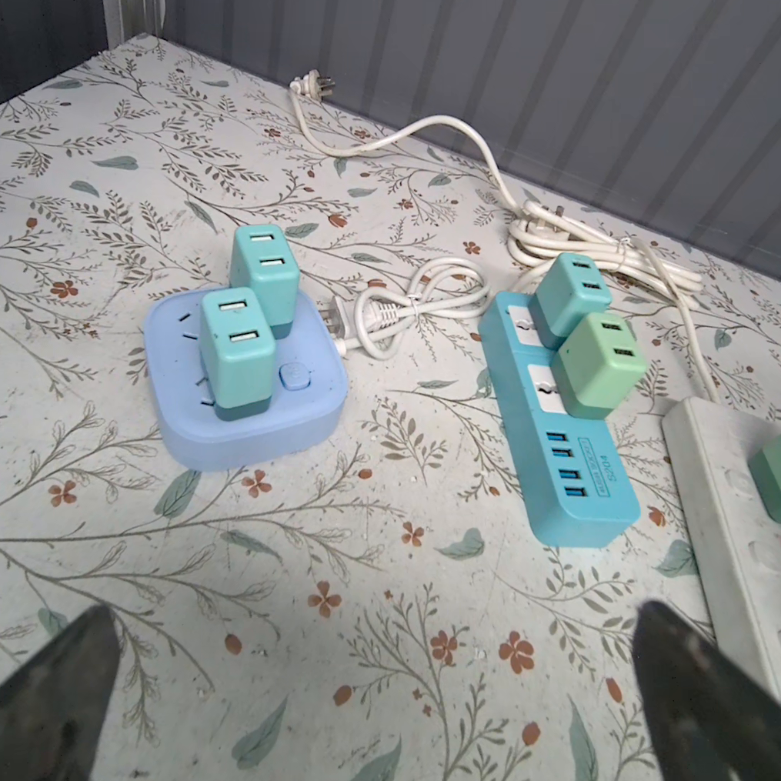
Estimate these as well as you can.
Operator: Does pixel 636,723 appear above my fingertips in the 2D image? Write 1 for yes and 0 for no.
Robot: 0
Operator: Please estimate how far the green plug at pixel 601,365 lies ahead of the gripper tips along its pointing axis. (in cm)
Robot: Roughly 18.1 cm
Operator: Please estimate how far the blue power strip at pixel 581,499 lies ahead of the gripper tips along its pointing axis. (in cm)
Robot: Roughly 14.3 cm
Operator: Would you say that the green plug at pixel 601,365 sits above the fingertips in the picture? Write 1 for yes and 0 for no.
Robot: 1
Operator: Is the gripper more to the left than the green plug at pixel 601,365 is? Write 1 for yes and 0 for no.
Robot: 1
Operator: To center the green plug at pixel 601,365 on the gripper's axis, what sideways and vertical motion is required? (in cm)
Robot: 12.5 cm to the right; 5.0 cm down
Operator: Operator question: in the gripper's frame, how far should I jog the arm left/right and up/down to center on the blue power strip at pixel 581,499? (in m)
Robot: 0.110 m to the right; 0.104 m down
